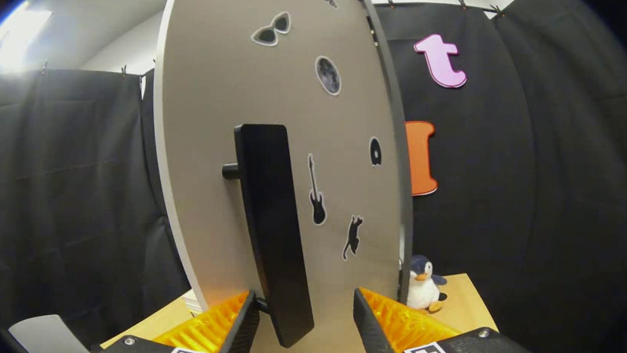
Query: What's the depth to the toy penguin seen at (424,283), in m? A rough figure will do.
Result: About 0.58 metres.
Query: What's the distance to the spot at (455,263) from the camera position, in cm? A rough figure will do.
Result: About 81 centimetres.
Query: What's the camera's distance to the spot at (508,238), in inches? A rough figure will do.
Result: About 28 inches.
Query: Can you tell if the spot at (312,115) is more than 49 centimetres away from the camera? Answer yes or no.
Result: No.
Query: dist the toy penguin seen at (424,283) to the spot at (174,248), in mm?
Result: About 1081 millimetres.
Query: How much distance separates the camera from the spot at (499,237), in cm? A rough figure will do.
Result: About 74 centimetres.
